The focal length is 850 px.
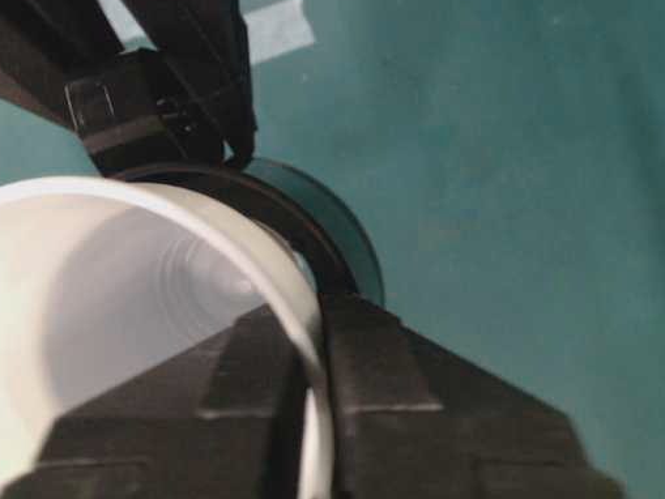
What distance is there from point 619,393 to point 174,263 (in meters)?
0.222

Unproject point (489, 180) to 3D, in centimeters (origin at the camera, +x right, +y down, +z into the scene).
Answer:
(6.0, -2.6, 32.7)

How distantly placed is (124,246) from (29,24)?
0.049m

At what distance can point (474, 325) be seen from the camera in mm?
333

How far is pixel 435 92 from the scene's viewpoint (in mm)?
325

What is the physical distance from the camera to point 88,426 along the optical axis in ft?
0.279

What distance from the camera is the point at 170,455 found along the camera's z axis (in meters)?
0.081

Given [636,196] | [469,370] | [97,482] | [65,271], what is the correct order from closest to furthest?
[97,482]
[469,370]
[65,271]
[636,196]

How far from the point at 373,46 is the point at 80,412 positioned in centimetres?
25.7

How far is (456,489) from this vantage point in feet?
0.255

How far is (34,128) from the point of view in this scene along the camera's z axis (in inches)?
13.19

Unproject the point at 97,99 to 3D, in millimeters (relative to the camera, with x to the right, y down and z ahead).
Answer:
(-38, -24, 138)

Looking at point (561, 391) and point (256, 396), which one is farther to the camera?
point (561, 391)

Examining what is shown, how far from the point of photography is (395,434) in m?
0.085

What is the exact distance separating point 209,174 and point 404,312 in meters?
0.199

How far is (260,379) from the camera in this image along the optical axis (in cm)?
10.1

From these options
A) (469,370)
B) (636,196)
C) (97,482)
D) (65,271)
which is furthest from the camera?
(636,196)

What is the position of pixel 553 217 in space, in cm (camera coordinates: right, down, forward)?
(8.5, -1.2, 32.7)

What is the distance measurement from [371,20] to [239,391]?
25.0 centimetres

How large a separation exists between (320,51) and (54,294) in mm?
192

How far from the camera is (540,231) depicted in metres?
0.328

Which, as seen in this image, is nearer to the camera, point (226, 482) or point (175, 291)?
point (226, 482)

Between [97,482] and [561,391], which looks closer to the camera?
[97,482]
